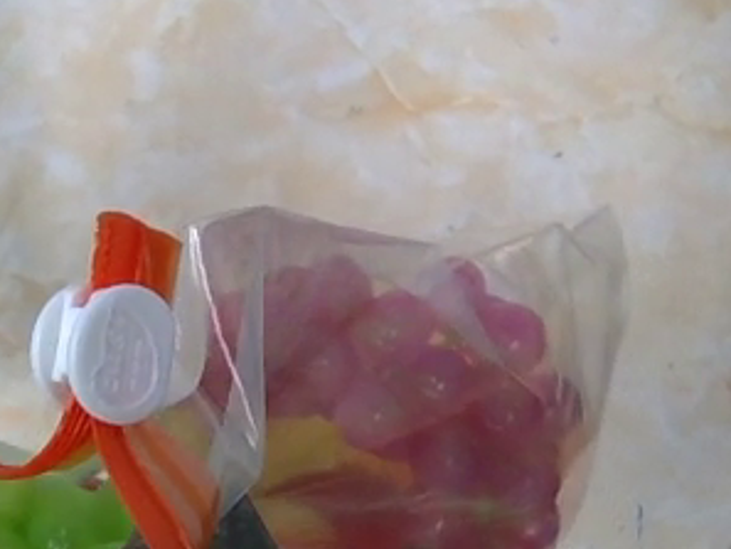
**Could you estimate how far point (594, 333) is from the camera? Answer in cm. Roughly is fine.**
40

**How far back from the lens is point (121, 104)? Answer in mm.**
430

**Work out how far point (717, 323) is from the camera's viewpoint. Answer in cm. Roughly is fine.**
41

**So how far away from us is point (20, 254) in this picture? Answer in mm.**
414

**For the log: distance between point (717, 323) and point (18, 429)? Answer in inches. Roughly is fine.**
11

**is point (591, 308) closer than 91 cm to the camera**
Yes

